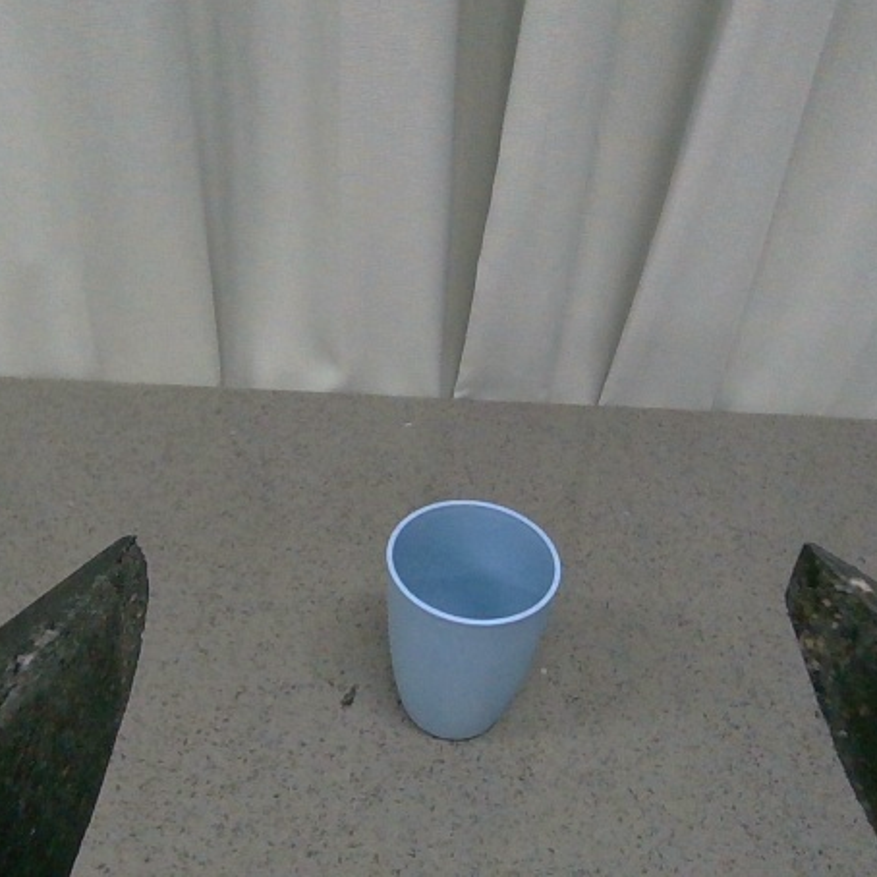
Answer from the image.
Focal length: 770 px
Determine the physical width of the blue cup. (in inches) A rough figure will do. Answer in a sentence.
I'd put it at 3 in.

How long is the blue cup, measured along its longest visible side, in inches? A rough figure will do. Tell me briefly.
Estimated 5 in.

